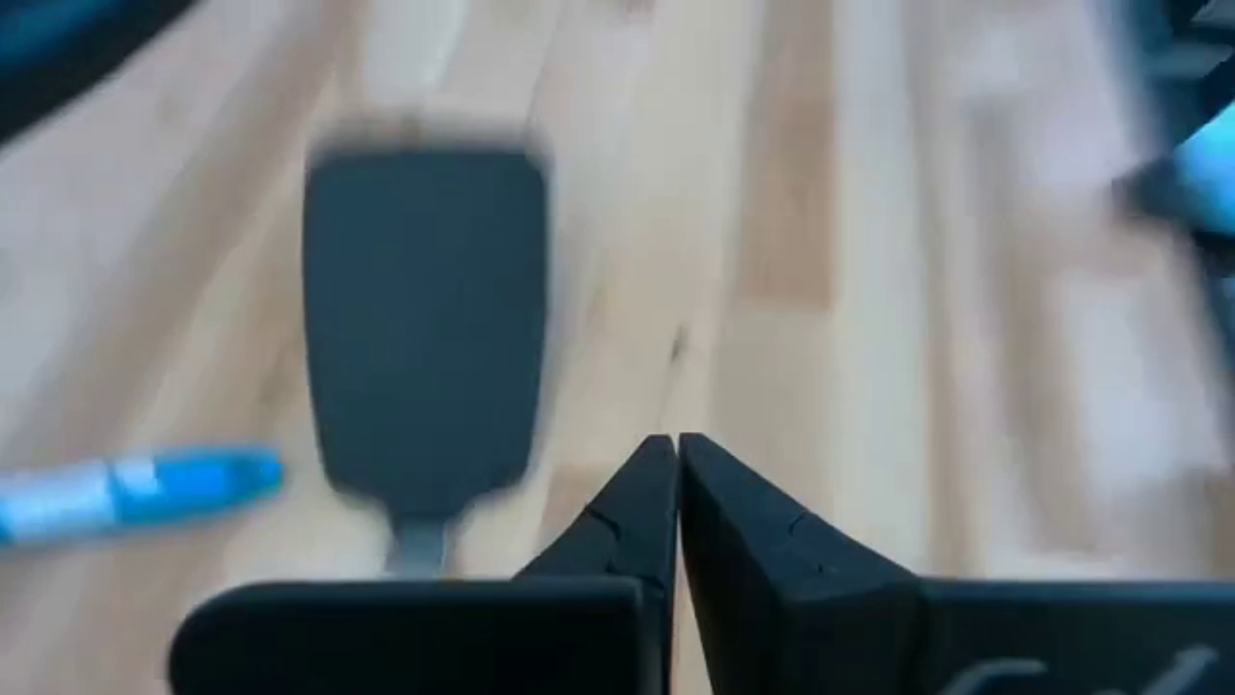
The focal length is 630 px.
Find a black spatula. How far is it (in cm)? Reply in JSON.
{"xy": [427, 222], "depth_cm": 22.1}
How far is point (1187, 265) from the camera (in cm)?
24.4
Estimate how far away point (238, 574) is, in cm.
17.4
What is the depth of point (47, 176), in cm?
23.0
